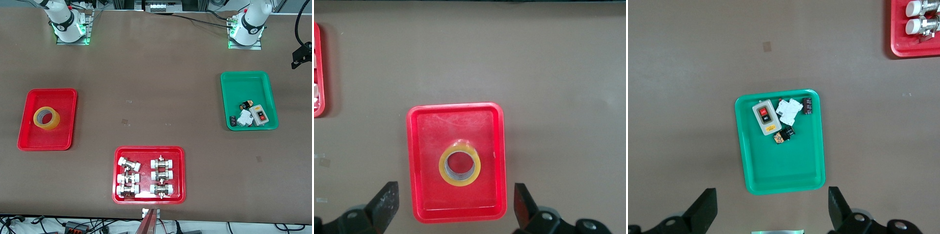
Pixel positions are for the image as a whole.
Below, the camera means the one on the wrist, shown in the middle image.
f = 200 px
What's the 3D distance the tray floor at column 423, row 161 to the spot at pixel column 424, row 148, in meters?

0.04 m

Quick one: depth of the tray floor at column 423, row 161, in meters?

0.58 m

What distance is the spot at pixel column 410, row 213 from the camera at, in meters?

0.59 m

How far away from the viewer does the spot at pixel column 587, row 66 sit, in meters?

0.57 m

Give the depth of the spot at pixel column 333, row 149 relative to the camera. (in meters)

0.57 m

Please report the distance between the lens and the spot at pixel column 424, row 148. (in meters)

0.58 m

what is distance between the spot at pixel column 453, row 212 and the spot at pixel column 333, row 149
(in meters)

0.40 m

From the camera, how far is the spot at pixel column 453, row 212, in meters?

0.58 m

